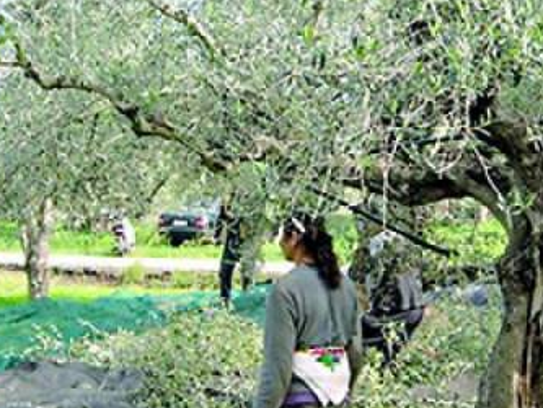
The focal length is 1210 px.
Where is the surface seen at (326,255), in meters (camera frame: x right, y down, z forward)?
(0.27, 0.25, 5.99)

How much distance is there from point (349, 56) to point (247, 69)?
2.83 ft

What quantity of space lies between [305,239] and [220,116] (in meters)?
0.79

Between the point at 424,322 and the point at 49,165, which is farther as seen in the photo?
the point at 424,322

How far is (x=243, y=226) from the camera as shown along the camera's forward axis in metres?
9.39

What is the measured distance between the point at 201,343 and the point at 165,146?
6.88ft

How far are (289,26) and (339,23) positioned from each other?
332 millimetres

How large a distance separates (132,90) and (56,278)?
19317 millimetres

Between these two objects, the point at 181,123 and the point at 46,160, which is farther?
the point at 46,160

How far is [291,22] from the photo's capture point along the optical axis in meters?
5.67

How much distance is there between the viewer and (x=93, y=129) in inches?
395

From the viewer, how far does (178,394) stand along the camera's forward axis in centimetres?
1086

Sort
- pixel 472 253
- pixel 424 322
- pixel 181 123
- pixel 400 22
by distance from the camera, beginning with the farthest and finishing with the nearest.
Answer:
pixel 424 322, pixel 472 253, pixel 181 123, pixel 400 22

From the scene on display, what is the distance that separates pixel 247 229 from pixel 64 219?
6.51 meters

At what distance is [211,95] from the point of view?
248 inches

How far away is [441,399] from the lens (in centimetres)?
1038

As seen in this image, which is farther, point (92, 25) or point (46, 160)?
point (46, 160)

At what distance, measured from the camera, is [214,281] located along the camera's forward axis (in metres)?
23.4

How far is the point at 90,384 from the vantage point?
37.5 ft

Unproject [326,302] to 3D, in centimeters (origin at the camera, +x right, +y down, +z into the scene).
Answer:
(27, 48, 594)

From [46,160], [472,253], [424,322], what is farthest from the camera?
[424,322]

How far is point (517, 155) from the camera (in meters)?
5.80

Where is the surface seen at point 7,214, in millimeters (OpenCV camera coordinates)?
(-2498, 100, 11354)
